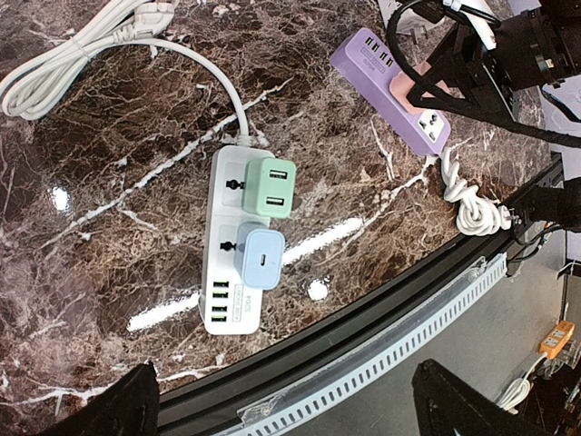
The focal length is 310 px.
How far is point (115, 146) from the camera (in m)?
0.233
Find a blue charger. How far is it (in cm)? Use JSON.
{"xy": [259, 244], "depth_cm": 21.1}
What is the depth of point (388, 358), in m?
0.360
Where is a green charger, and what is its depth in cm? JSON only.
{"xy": [270, 176], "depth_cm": 20.6}
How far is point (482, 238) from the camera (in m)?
0.406
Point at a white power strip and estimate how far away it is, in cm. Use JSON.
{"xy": [231, 306], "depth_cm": 25.2}
